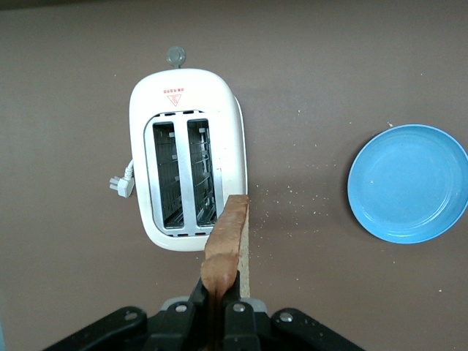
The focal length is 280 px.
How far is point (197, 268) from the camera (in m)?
0.523
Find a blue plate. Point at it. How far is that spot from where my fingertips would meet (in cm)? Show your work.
Where the fingertips would meet: at (218, 285), depth ≈ 16.4 cm
Blue plate: at (408, 178), depth ≈ 47.5 cm
Forward = object depth - fingertip depth = 47.5 - 16.4 = 31.1 cm
Right of the fingertips ≈ 30.1 cm
Down from the fingertips ≈ -6.2 cm
Straight-line distance = √(forward² + right² + down²) = √(31.1² + 30.1² + (-6.2)²) = 43.7 cm
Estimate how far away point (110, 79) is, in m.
0.483
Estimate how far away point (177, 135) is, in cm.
33.4
